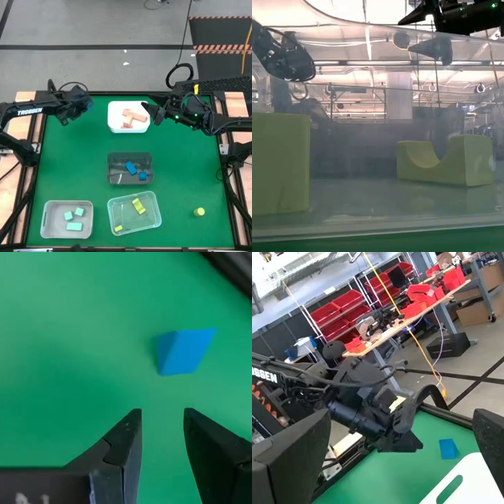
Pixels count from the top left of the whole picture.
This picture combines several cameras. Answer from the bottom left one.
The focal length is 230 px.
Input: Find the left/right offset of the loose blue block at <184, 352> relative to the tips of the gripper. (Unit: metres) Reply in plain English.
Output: The sideways correction needed to align the end effector with the loose blue block at <184, 352> is 0.020 m right.
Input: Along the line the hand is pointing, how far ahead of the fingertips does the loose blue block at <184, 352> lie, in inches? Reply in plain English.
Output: To be level with the loose blue block at <184, 352>, the gripper must still advance 2.3 in.
